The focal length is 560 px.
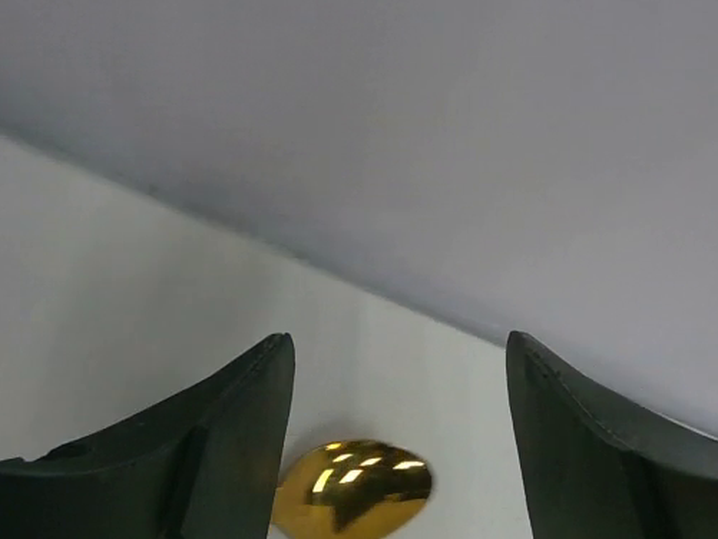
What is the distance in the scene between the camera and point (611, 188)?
0.166 meters

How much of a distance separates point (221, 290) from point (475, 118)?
0.304ft

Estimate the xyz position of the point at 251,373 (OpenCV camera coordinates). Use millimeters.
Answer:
(-21, 21, 114)

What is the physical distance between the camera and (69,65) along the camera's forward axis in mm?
143

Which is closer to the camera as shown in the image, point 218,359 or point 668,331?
point 218,359

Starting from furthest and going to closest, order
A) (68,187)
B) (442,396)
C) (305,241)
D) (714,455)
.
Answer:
(442,396), (305,241), (68,187), (714,455)

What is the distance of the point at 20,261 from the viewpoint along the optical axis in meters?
0.144

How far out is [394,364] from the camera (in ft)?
0.719

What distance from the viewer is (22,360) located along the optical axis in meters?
0.139

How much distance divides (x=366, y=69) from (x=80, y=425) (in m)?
0.114

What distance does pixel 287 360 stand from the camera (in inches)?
5.60

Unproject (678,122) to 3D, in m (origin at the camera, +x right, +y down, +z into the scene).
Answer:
(0.083, -0.038, 0.140)

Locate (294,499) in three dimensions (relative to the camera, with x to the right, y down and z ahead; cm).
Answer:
(-2.0, 7.1, 17.2)

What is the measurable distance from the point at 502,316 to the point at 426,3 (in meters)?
0.162

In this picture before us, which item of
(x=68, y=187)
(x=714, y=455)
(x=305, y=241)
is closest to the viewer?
(x=714, y=455)

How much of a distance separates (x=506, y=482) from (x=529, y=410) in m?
0.149

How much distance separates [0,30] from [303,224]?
9.6 centimetres

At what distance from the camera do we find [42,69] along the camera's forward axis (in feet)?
0.469

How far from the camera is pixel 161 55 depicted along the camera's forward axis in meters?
0.138

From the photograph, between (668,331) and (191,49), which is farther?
(668,331)

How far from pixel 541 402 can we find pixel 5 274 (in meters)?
0.129

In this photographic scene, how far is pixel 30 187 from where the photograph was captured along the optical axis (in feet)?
0.489

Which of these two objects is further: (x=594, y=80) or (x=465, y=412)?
(x=465, y=412)
